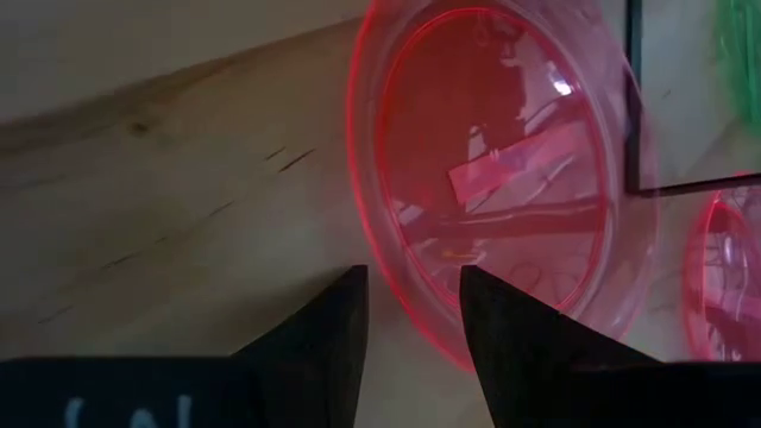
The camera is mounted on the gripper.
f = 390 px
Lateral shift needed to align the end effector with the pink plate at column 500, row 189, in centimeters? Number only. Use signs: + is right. 3.2
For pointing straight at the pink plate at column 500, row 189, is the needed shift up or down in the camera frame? up
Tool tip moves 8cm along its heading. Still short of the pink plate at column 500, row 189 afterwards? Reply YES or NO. NO.
